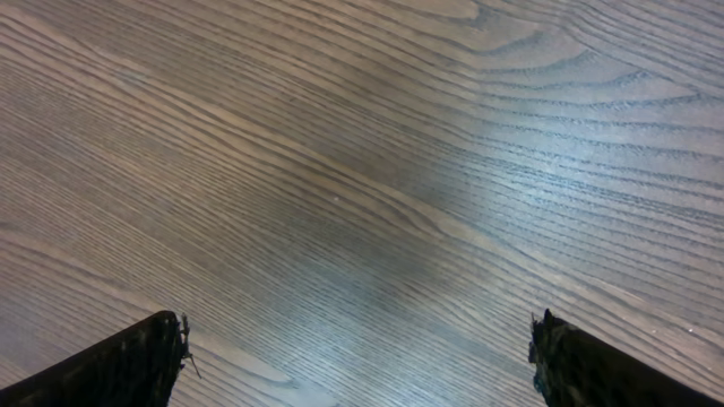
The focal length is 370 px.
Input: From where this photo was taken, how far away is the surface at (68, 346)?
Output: Approx. 31.1 cm
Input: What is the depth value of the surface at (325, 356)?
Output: Approx. 26.8 cm
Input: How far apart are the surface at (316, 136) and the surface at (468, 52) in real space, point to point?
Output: Approx. 11.0 cm
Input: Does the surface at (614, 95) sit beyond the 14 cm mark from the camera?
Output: Yes
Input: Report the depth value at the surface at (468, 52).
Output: Approx. 22.5 cm
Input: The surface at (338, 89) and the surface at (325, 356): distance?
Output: Approx. 18.9 cm
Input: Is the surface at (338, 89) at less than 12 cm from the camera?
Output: No
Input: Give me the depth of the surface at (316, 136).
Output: Approx. 24.9 cm
